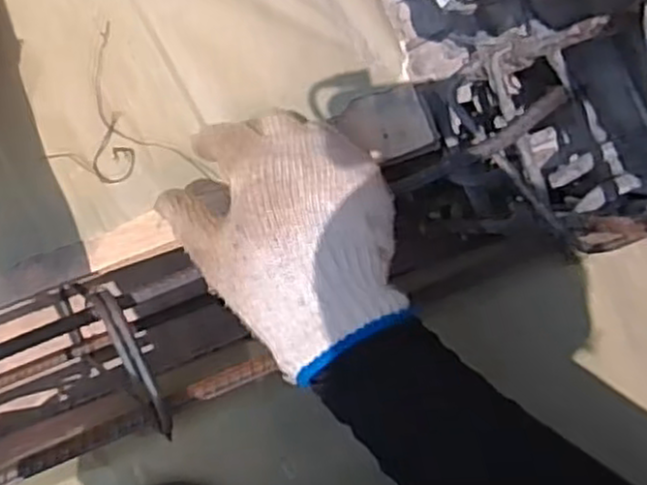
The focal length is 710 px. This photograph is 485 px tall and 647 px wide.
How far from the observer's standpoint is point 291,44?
0.53 metres

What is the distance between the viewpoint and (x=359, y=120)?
550 mm

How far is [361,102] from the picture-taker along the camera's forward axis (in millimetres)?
549

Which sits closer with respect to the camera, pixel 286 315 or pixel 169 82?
pixel 286 315

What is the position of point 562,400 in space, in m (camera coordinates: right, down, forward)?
(0.168, 0.110, 0.618)

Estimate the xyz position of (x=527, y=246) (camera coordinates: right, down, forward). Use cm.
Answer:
(14.8, -0.3, 60.1)

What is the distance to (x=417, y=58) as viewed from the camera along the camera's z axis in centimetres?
59.1

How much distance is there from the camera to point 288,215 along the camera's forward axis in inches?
14.57

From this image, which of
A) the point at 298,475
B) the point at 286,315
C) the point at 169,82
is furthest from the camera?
the point at 298,475

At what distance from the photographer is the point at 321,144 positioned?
0.40 metres

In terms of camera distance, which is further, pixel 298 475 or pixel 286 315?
pixel 298 475

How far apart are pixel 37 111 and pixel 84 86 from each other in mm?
40

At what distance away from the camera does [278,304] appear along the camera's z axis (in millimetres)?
369

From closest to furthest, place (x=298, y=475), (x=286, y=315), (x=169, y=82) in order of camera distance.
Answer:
(x=286, y=315) < (x=169, y=82) < (x=298, y=475)

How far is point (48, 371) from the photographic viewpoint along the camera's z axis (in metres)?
0.72

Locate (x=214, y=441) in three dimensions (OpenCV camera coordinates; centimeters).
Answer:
(-8.4, 14.3, 54.7)

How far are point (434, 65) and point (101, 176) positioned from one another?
0.934ft

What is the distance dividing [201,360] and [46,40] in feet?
1.32

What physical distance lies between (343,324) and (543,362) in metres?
0.29

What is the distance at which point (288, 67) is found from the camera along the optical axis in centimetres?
52.7

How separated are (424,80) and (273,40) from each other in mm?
140

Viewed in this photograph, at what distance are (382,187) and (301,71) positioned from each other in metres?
0.16
